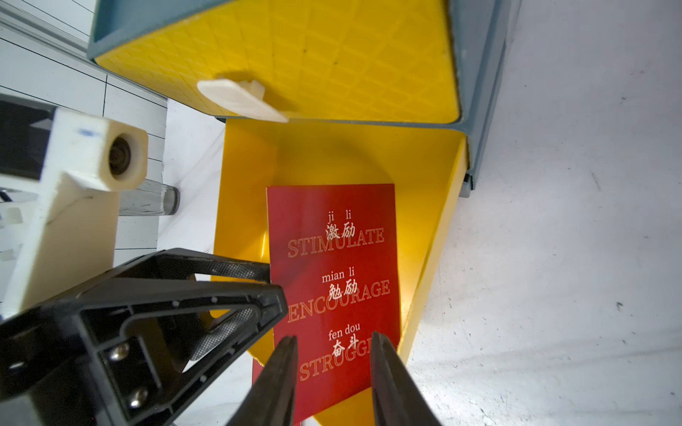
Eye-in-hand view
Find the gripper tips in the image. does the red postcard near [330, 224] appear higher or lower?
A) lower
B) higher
B) higher
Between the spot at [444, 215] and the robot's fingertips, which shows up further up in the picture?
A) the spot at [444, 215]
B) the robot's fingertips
A) the spot at [444, 215]
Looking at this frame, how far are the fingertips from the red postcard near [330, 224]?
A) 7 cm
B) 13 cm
A) 7 cm
